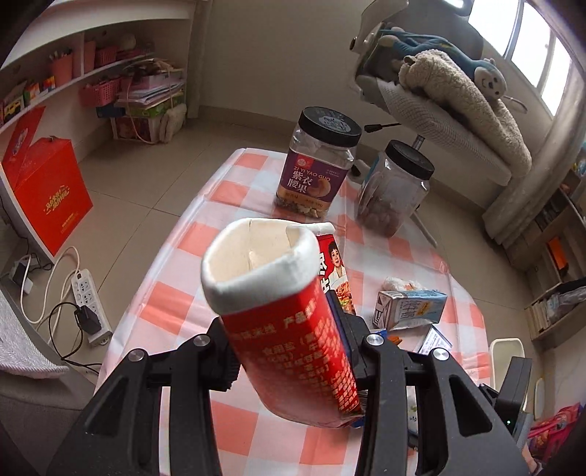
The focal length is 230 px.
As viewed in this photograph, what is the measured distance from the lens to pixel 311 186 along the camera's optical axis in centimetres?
33.8

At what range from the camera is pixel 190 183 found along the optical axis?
0.769 metres

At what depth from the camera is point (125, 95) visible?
0.629 metres

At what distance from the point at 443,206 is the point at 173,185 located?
144.0cm

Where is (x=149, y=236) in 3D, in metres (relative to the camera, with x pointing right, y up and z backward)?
(-0.420, 0.019, -0.591)

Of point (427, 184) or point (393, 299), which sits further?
point (427, 184)

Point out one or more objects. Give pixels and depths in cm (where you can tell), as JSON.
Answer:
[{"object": "power strip", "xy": [90, 304]}, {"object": "checked tablecloth", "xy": [176, 256], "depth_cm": 28.4}, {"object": "desk chair", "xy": [440, 110], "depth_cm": 32.6}, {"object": "plush monkey", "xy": [480, 73]}, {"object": "window", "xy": [531, 44]}]

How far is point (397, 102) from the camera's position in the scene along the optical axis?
0.363 meters

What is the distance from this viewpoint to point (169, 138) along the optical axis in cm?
90.4

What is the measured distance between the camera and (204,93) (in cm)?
97.8

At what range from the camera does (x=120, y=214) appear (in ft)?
1.999

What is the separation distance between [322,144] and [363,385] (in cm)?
28.4

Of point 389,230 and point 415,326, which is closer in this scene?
point 415,326

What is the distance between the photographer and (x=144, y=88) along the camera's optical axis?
63.7cm

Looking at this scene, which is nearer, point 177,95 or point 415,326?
point 415,326

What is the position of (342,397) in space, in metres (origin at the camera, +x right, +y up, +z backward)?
(0.018, -0.053, -0.062)

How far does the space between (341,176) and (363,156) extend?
1.016m

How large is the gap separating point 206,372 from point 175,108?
3.802 ft
